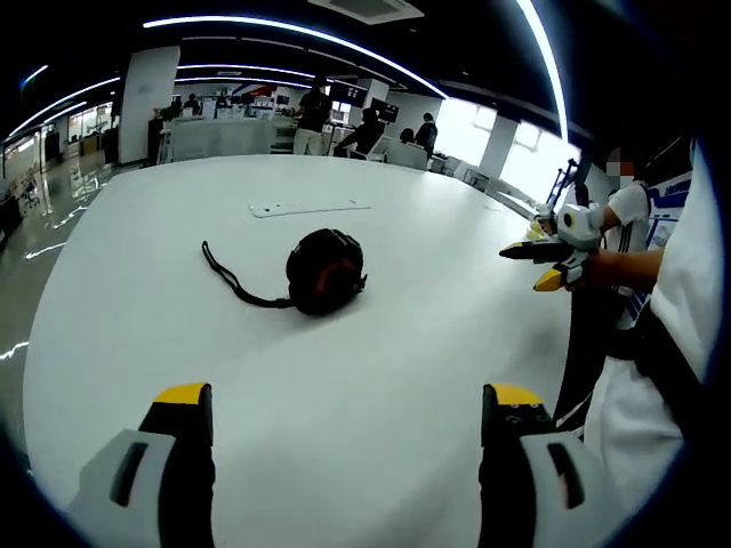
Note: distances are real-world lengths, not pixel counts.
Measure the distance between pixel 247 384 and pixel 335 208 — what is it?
1.413 feet

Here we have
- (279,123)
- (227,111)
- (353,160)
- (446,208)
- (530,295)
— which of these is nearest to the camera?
(530,295)

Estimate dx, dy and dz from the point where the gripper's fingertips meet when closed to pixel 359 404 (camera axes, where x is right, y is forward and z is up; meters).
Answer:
(-0.003, 0.079, -0.054)

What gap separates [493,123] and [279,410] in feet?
20.926

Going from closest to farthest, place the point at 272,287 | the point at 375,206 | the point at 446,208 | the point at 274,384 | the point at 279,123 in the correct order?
the point at 274,384 < the point at 272,287 < the point at 375,206 < the point at 446,208 < the point at 279,123

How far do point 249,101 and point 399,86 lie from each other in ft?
13.572

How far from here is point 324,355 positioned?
228 mm

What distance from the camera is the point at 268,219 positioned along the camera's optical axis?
16.45 inches

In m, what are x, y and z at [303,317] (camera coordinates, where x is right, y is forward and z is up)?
(-0.061, 0.260, -0.044)

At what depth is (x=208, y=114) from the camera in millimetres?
3379

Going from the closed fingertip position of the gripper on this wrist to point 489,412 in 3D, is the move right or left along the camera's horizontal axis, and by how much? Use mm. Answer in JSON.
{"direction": "right", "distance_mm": 55}

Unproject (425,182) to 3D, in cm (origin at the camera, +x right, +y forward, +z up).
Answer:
(35.5, 116.7, 50.8)

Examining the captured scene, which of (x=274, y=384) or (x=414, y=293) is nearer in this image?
(x=274, y=384)

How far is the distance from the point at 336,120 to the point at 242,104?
2.794m

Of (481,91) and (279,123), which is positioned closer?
(279,123)

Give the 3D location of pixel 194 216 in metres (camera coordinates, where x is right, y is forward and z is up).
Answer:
(-0.307, 0.368, 0.117)

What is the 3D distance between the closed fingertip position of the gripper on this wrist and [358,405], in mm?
95

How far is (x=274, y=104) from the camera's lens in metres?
4.544

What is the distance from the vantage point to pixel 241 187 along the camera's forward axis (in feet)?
1.700

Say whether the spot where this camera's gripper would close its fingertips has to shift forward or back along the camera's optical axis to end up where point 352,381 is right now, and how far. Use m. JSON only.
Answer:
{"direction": "forward", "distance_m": 0.097}

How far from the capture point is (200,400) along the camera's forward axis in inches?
3.12

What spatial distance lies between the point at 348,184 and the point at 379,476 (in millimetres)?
739

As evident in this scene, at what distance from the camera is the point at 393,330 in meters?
0.279

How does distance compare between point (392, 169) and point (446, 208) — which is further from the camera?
point (392, 169)

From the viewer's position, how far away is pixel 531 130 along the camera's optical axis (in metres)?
3.568

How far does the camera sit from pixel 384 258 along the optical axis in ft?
1.324

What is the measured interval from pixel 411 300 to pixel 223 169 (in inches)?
27.36
